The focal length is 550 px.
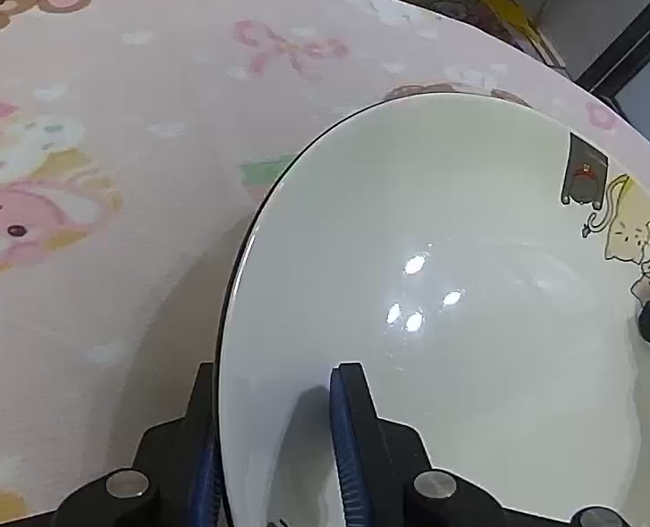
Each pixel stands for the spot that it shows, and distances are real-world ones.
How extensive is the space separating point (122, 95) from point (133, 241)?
2.04 inches

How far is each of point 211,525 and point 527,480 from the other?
0.108 m

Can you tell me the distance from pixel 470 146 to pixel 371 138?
0.140ft

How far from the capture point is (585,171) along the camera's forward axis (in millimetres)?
187

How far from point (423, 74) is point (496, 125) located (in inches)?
2.31

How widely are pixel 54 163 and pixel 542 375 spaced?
0.164 metres

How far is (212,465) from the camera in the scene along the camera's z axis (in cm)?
8.8

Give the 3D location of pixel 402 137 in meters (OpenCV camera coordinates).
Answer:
(0.023, -0.036, 0.154)

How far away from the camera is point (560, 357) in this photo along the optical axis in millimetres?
175

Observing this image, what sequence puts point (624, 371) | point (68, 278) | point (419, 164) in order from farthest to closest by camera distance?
point (624, 371) → point (419, 164) → point (68, 278)

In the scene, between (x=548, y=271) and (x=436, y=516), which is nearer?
(x=436, y=516)

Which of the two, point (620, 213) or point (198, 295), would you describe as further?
point (620, 213)

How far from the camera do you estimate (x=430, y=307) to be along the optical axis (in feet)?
0.534

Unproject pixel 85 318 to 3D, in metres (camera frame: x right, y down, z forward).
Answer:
(-0.058, 0.014, 0.124)

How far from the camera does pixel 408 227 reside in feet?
0.538

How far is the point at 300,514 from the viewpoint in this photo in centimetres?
11.1

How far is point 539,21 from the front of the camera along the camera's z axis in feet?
6.079

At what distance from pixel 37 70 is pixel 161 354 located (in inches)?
3.92

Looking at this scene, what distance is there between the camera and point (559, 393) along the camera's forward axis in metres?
0.169

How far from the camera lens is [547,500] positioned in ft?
0.492

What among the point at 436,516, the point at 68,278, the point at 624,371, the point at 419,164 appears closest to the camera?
the point at 436,516

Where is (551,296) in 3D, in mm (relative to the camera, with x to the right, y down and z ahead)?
(80, 12, 183)

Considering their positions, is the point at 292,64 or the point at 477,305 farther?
the point at 292,64
